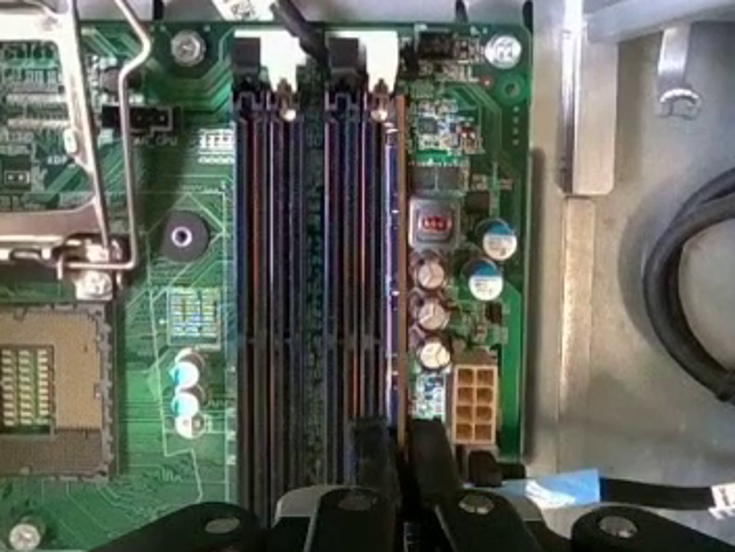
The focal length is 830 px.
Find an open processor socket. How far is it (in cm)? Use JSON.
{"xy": [21, 386], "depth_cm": 19.3}
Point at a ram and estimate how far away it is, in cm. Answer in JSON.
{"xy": [396, 286], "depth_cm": 18.4}
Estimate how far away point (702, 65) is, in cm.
20.1
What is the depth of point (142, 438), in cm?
19.5
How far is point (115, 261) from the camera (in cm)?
18.8
